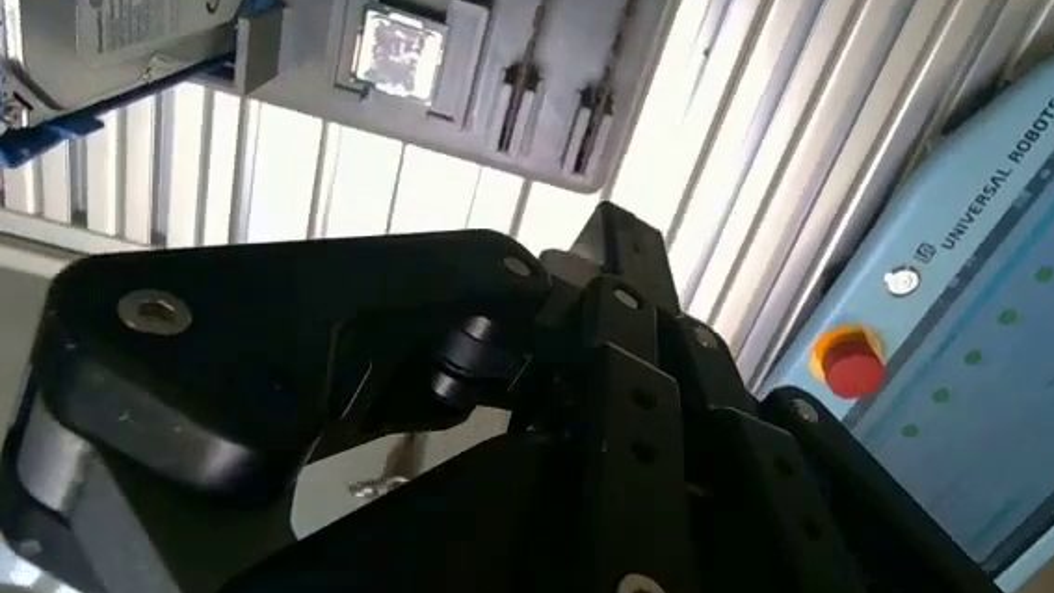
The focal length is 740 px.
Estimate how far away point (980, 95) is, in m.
0.35
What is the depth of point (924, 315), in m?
0.37
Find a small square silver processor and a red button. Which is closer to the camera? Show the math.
Small square silver processor: at (398, 51), depth ~ 32.1 cm
Red button: at (852, 367), depth ~ 36.1 cm
Depths: 32.1 < 36.1
Closer to the camera: small square silver processor
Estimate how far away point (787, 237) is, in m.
0.39
